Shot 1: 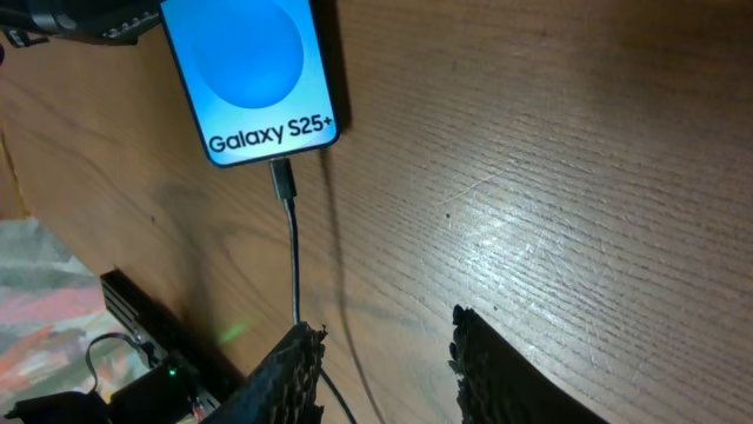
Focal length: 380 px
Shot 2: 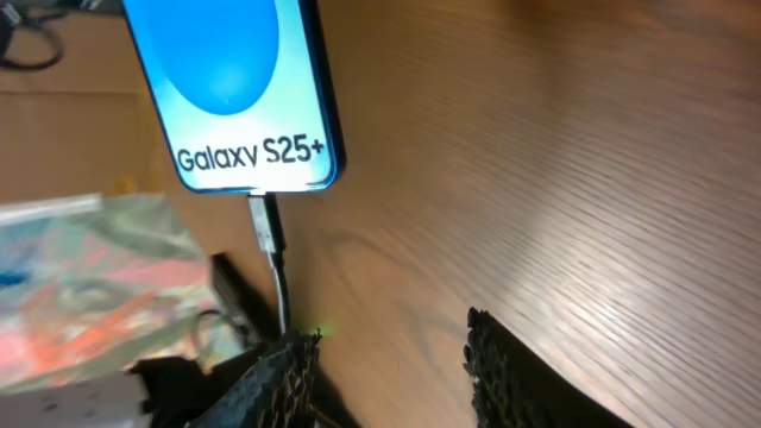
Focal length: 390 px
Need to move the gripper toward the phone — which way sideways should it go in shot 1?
left
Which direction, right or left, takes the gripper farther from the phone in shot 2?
right
